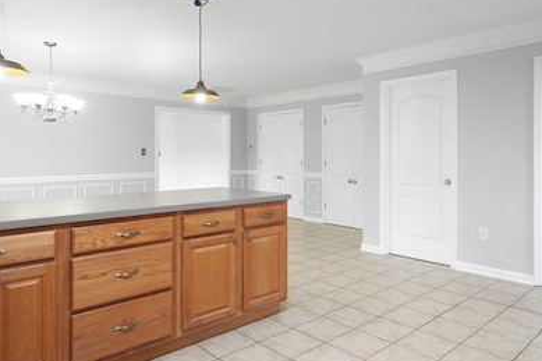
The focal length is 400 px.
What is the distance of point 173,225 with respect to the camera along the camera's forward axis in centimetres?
241

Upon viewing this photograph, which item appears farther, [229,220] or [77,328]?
[229,220]

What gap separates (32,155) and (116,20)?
323 centimetres

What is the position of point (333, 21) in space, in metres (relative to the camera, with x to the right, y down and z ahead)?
(0.57, -1.43, 3.44)

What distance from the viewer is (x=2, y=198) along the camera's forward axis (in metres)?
5.56

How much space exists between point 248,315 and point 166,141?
6238 millimetres

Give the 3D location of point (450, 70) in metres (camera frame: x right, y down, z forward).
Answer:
(1.89, -1.16, 4.00)

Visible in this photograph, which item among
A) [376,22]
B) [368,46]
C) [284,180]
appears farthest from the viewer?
[284,180]

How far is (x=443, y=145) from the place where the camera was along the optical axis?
13.6 ft

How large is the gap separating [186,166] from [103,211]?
21.8ft

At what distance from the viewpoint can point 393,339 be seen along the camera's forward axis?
260 cm

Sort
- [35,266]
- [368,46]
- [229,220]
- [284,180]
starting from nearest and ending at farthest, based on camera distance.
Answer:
[35,266] → [229,220] → [368,46] → [284,180]

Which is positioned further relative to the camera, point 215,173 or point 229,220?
point 215,173

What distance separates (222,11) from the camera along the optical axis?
10.6ft

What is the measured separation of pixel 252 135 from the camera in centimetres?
824

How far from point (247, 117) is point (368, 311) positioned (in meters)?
5.88

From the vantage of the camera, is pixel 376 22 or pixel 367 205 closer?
pixel 376 22

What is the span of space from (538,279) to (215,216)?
302cm

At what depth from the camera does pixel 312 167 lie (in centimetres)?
707

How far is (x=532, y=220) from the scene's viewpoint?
352cm

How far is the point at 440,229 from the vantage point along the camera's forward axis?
425 centimetres

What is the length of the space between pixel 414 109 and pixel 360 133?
74.2 inches

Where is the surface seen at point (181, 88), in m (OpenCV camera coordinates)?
(-1.52, -1.60, 6.80)
